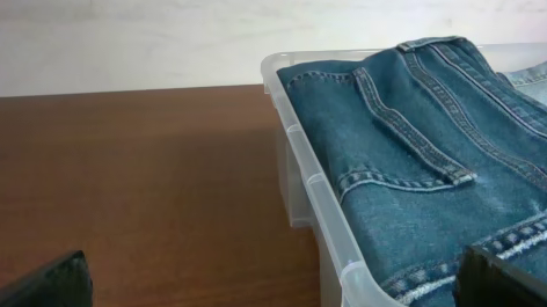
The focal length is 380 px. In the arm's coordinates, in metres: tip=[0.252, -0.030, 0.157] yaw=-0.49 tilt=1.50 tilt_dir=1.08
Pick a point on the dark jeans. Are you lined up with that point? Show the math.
Dark jeans: pixel (450, 168)
Spot straight below the gripper: below the image
Error right in the image ≈ 0.100 m
Error up in the image ≈ 0.112 m
Image right, in the arm's axes = (cos(yaw), sin(yaw)) = (cos(-0.49), sin(-0.49)) = (0.882, -0.471)
Image up, in the arm's axes = (-sin(yaw), cos(yaw)) = (0.471, 0.882)
Move = error right × image right + error up × image up = 0.100 × (0.882, -0.471) + 0.112 × (0.471, 0.882) = (0.141, 0.052) m
Goal = tip + move = (0.252, -0.030) + (0.141, 0.052) = (0.393, 0.022) m
Length of the move = √(0.141² + 0.052²) = 0.150 m
Lined up (within 0.02 m)? 0.150 ≥ 0.02, so no
